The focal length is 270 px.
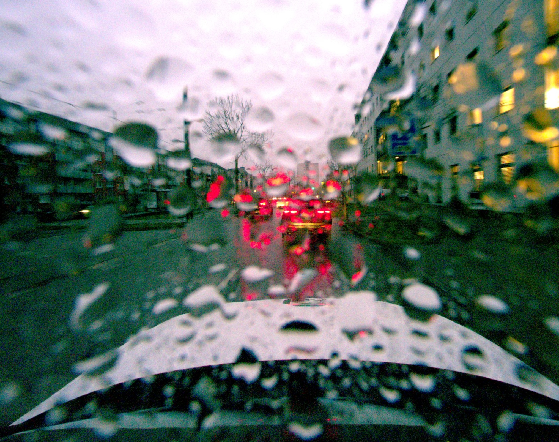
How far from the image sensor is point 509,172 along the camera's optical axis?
13790 millimetres

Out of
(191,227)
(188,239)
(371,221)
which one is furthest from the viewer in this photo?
(191,227)

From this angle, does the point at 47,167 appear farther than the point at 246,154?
No

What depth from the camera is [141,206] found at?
31.7 meters

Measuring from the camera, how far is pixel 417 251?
6938 millimetres

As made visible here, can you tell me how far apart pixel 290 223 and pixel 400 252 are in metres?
3.61

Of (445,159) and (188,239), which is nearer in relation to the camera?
(188,239)

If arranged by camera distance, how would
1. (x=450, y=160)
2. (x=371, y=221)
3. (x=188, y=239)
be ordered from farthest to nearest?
(x=450, y=160), (x=371, y=221), (x=188, y=239)

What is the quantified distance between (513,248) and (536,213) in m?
8.46

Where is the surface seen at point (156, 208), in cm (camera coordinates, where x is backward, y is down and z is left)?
(-3199, -155, 1391)

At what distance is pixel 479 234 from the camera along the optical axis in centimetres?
792

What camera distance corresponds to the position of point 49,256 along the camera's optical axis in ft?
26.5

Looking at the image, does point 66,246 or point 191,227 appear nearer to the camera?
point 66,246

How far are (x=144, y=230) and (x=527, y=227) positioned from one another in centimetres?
1600

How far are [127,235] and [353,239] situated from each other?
388 inches

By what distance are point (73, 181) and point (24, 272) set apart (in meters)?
53.2

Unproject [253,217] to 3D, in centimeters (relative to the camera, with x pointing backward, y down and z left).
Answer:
(-1951, -28, 177)

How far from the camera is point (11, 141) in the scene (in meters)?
39.9

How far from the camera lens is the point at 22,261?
7.48 meters

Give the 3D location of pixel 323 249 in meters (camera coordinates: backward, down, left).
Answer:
(-8.94, 0.91, -1.51)

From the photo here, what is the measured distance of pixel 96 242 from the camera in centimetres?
1051

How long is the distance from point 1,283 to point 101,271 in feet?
5.01

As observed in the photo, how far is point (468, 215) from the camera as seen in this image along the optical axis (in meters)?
12.6
